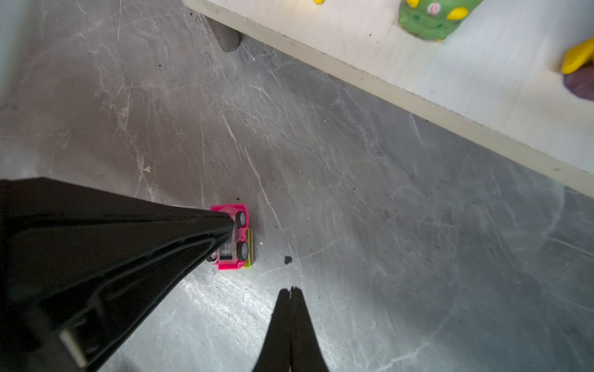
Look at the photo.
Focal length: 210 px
the spot at (387, 136) farther than the spot at (510, 47) by - 2.5 in.
